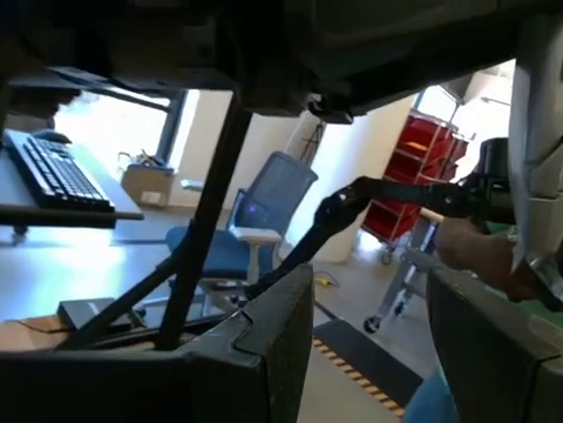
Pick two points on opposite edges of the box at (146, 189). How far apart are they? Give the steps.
Real size ≈ 36.2 cm
Edge pixels: (145, 205), (149, 164)
Size in the image = √((149 − 145)² + (205 − 164)²) = 41 px
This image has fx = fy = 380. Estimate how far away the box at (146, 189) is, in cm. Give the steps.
Distance = focal length × real size ÷ size in the image = 380 × 36.2 ÷ 41 = 335.5 cm
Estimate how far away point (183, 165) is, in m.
3.320
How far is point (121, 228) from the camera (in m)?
2.778
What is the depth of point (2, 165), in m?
0.941
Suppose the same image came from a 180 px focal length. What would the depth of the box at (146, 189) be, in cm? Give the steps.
Distance = focal length × real size ÷ size in the image = 180 × 36.2 ÷ 41 = 158.9 cm
